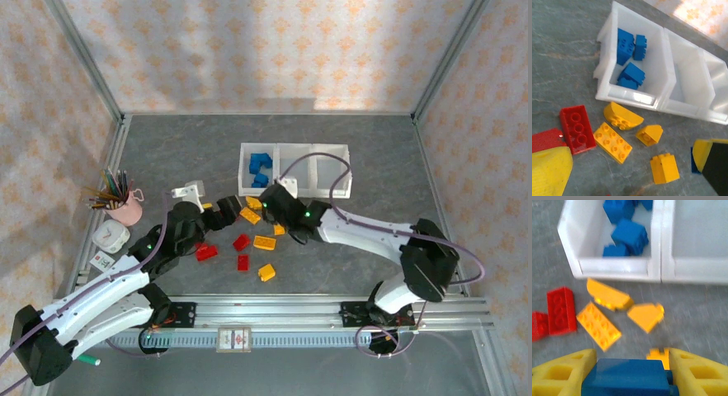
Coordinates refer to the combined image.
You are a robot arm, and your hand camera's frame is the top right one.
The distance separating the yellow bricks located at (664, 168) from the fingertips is 0.209m.
